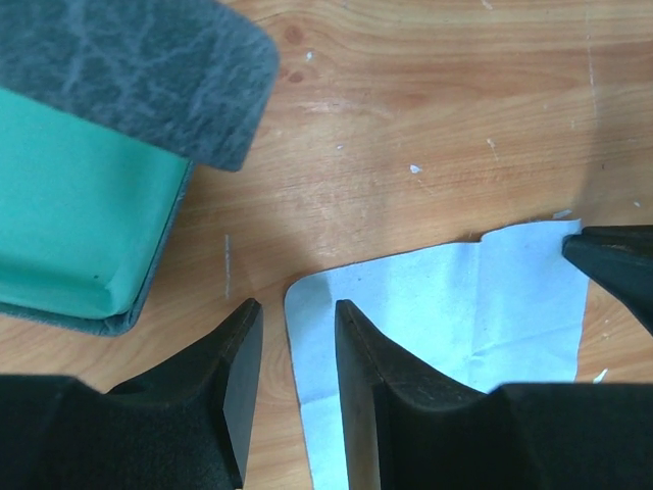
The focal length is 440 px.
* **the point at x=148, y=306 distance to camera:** 13.9 centimeters
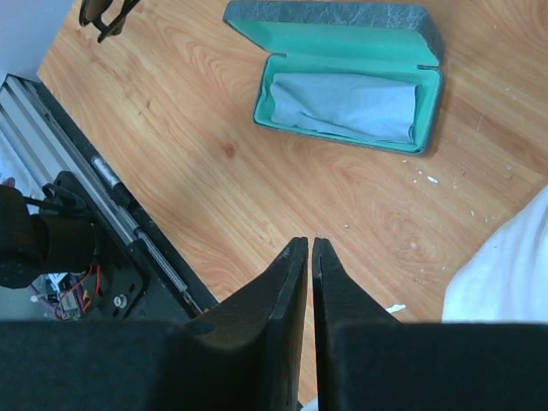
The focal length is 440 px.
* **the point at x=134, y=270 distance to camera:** 47.9 centimeters
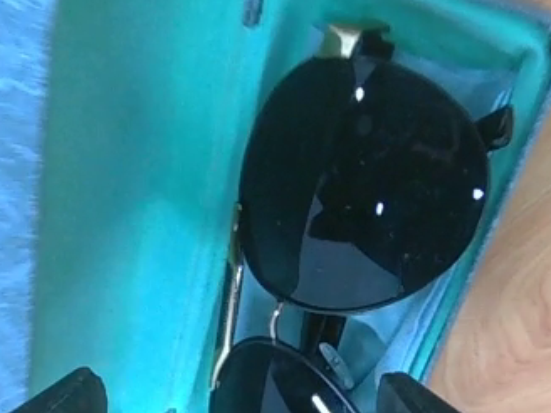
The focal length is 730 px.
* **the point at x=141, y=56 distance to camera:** 13.6 centimeters
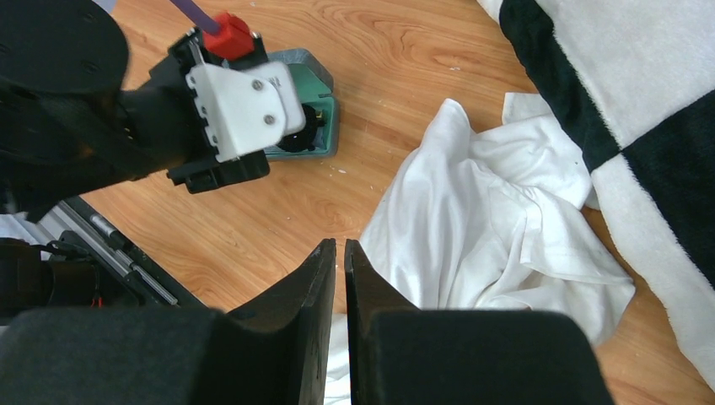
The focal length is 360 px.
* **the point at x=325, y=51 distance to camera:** 41.8 centimeters
